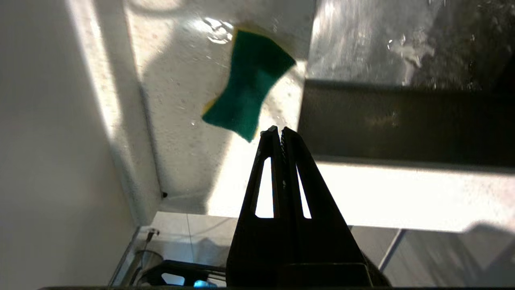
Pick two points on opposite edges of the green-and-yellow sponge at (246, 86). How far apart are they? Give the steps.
Actual size ≈ 9.1 cm
Edges: (227, 129), (270, 38)
Size in the image = √((270 − 227)² + (129 − 38)²) = 101 px
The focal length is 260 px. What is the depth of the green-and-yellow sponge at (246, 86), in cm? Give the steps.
Depth = focal length × actual size ÷ size in the image = 260 × 9.1 ÷ 101 = 23.4 cm
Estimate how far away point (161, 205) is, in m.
0.34
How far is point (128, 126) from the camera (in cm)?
23.9
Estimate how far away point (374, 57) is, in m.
0.41
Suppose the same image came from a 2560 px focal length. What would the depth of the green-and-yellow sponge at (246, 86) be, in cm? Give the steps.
Depth = focal length × actual size ÷ size in the image = 2560 × 9.1 ÷ 101 = 230.7 cm
